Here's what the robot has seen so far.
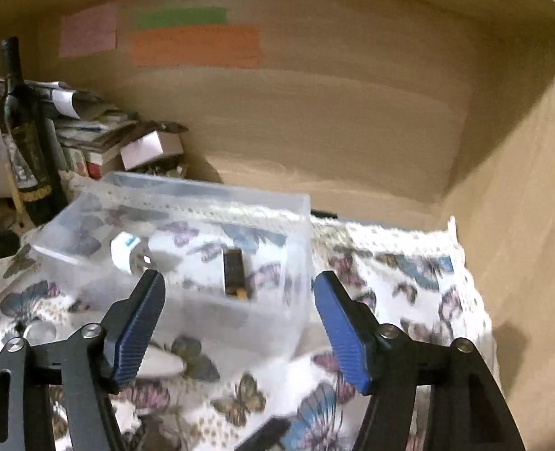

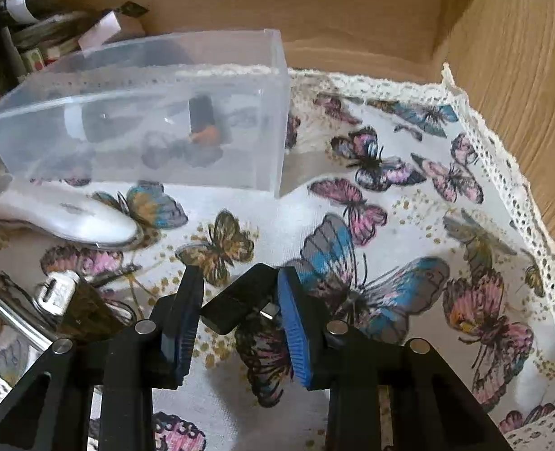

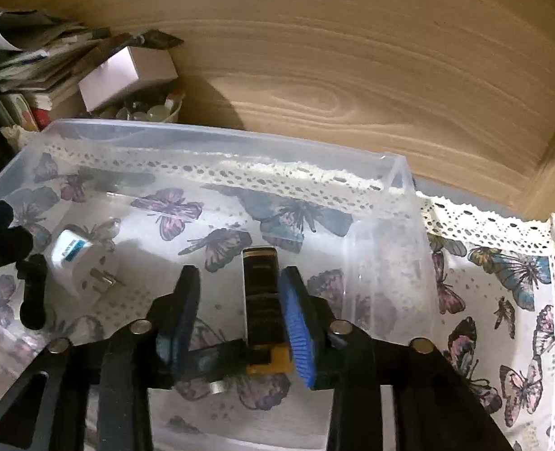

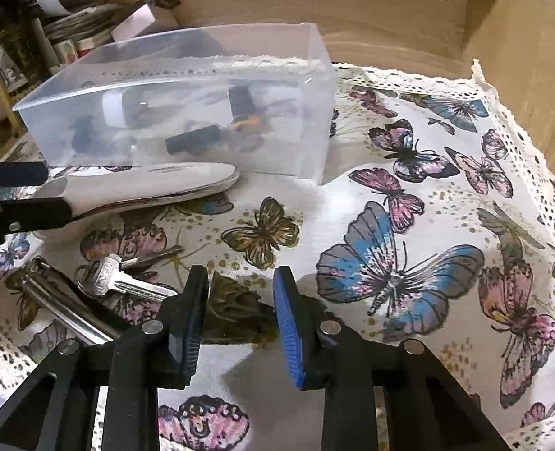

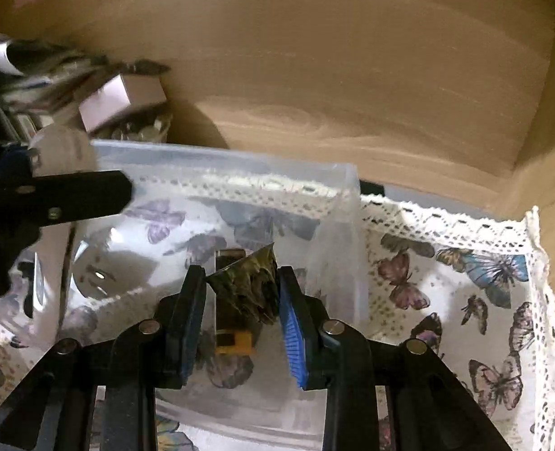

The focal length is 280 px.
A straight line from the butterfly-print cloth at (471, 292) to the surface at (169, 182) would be 11.8 in long.
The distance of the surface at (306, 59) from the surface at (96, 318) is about 11.2 in.
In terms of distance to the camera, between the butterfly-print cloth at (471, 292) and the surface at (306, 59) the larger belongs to the surface at (306, 59).
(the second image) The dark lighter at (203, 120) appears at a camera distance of 5.6 in.
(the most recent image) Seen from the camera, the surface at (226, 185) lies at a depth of 10.0 in.
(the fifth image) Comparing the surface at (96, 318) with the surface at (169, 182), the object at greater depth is the surface at (169, 182).
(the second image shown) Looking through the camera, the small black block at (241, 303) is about 4.7 in away.
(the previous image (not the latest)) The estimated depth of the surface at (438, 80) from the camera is 10.8 in.
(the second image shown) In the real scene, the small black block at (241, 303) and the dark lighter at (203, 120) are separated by 3.9 in, point to point.
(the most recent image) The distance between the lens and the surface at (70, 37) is 8.7 in.
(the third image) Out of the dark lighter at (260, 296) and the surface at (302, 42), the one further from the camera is the surface at (302, 42).
